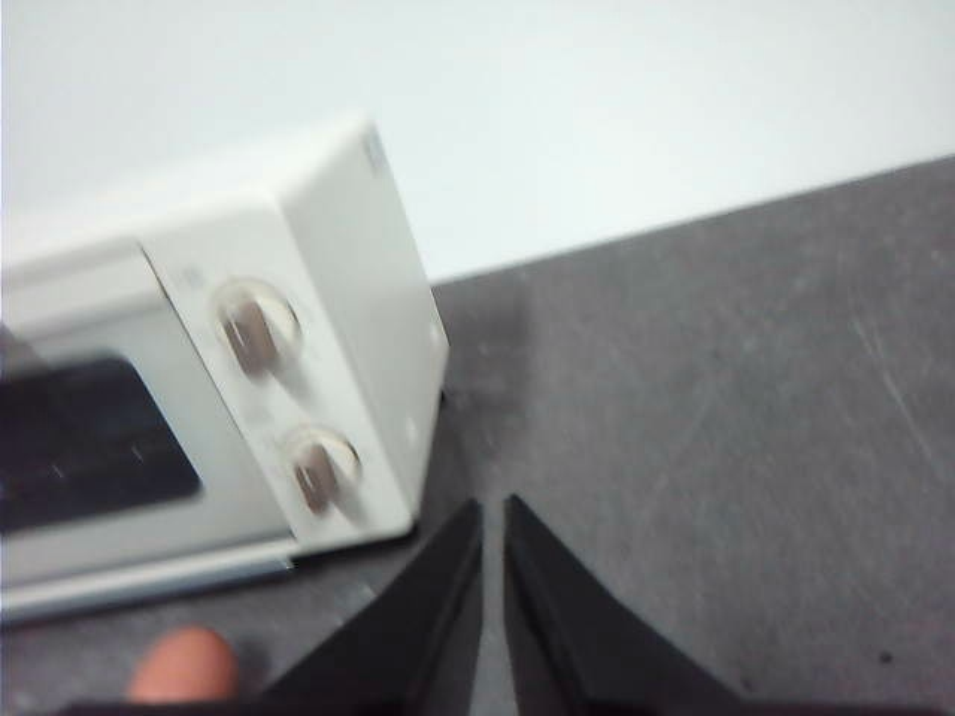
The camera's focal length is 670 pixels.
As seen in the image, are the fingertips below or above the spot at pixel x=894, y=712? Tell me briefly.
The fingertips appear above the spot at pixel x=894, y=712 in the image.
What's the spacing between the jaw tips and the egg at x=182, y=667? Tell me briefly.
About 9.6 inches straight-line.
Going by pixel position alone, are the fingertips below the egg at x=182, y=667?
No.
